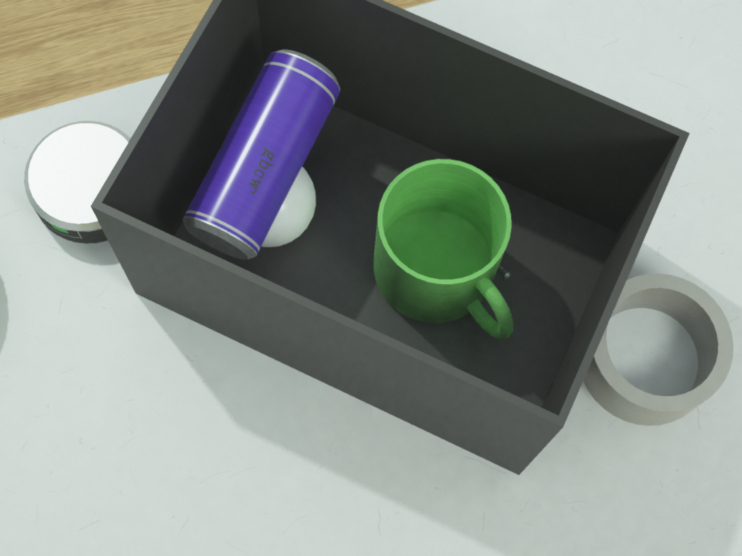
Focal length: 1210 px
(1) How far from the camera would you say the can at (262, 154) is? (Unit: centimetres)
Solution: 77.3 cm
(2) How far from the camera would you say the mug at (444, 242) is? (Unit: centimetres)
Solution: 87.5 cm
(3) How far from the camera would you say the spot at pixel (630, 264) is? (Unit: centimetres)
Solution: 70.5 cm
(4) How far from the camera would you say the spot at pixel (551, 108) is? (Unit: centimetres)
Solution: 77.2 cm
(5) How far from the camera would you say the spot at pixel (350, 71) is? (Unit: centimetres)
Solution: 85.2 cm
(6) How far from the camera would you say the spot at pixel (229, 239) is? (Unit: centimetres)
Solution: 76.5 cm
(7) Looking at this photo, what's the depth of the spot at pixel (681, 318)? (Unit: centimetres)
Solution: 86.5 cm
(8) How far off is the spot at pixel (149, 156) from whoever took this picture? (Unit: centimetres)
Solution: 75.2 cm
